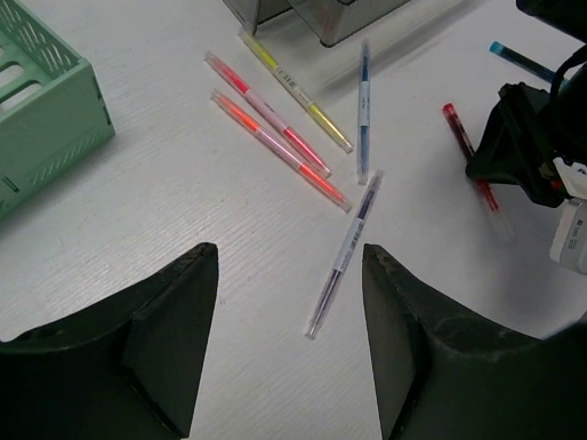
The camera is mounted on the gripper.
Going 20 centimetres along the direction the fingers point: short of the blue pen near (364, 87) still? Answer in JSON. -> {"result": true}
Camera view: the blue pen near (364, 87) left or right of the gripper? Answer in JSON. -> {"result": "right"}
